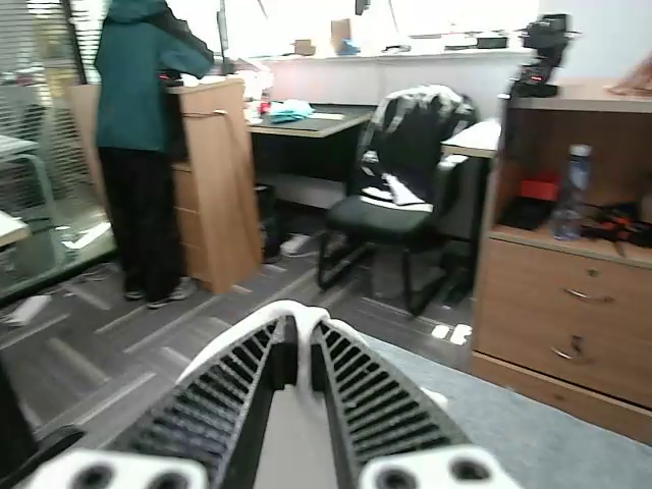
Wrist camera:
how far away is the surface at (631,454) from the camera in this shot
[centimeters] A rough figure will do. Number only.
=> 49
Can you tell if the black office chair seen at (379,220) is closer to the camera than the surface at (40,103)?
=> Yes
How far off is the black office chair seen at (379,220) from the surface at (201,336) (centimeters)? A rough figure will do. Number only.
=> 87
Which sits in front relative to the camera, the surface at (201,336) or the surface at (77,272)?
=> surface at (201,336)
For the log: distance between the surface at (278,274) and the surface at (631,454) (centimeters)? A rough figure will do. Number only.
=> 193
